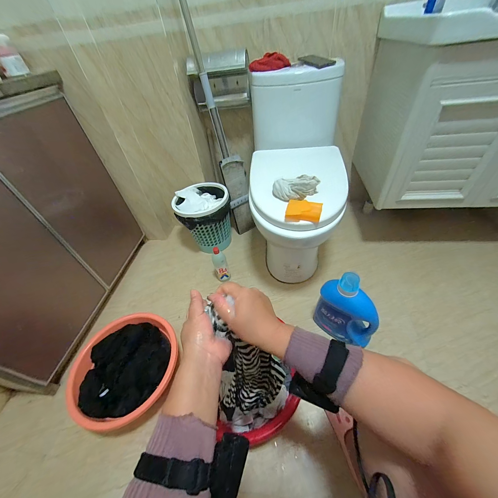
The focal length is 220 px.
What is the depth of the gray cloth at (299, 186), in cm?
72.9
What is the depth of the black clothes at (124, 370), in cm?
74.8
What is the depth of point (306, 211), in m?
0.648
